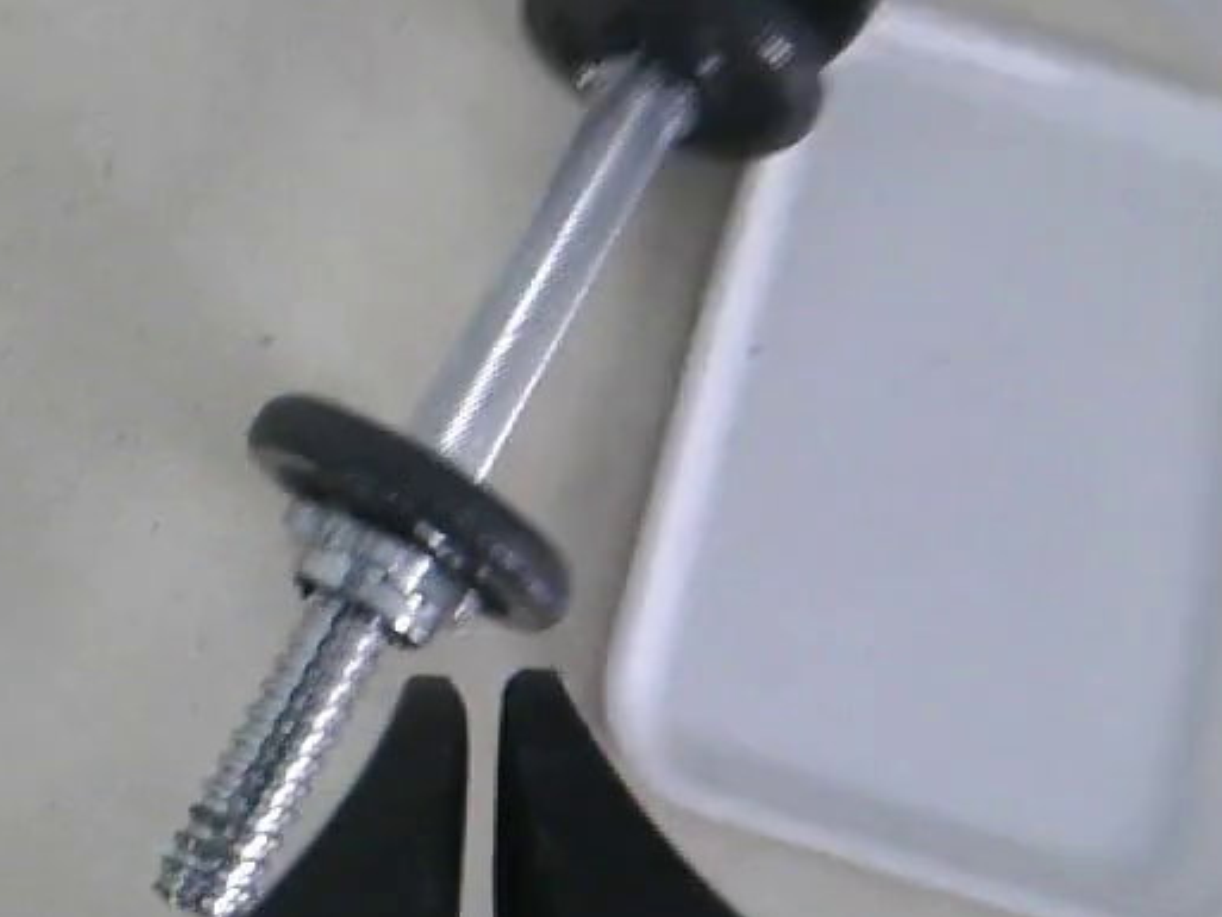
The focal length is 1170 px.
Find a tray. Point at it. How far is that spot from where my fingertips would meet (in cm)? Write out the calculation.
Where the fingertips would meet: pixel (484, 755), depth ≈ 12.0 cm
Tray: pixel (930, 641), depth ≈ 35.1 cm
Forward = object depth − fingertip depth = 35.1 − 12.0 = 23.1 cm
Right of the fingertips ≈ 13.2 cm
Down from the fingertips ≈ 2.7 cm
Distance = √(forward² + right² + down²) = √(23.1² + 13.2² + 2.7²) = 26.7 cm
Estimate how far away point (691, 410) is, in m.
0.357
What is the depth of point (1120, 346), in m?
0.379
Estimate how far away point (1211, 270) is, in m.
0.387
